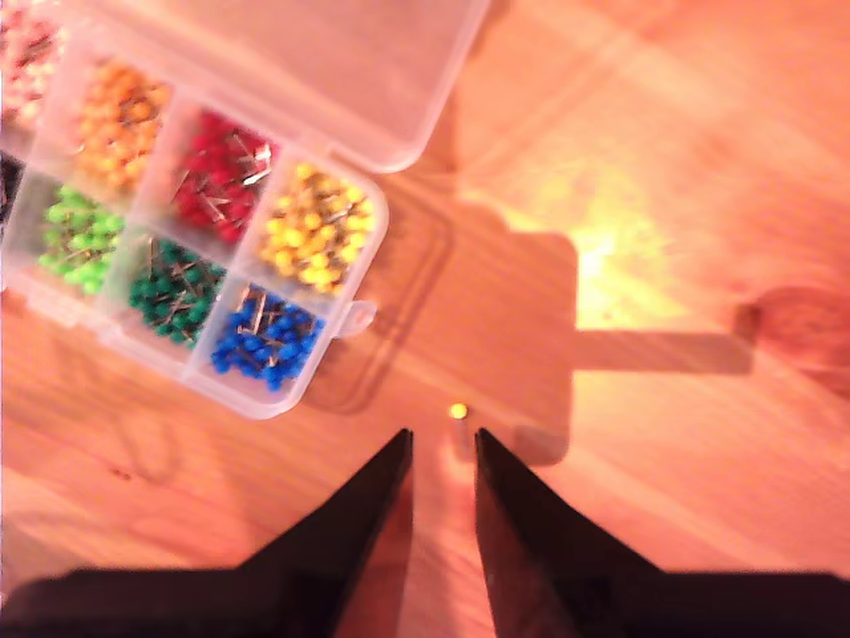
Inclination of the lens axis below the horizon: 74°
